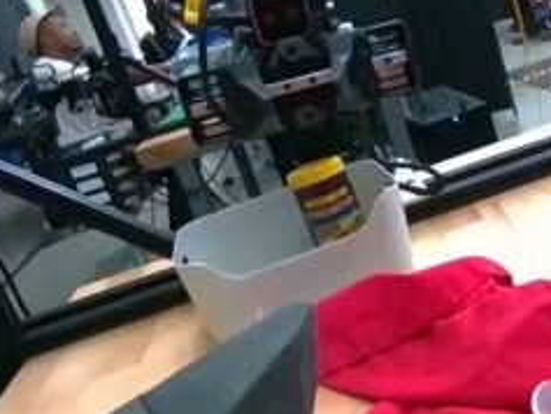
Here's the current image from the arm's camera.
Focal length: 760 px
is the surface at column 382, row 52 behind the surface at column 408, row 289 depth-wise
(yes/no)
yes
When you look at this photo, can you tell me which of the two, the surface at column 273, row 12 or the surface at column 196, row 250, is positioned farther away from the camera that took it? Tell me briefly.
Farther: the surface at column 196, row 250
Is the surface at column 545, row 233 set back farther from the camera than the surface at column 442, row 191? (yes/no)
no
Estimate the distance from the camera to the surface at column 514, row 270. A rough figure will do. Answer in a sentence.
It's roughly 564 mm from the lens.
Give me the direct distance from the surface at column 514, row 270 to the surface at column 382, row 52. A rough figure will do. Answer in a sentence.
It comes to 200 mm.
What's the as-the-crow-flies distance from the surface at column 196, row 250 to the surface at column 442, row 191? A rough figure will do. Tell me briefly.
Estimated: 249 mm.
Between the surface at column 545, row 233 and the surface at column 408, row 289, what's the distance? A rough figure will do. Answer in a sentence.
They're about 180 mm apart.
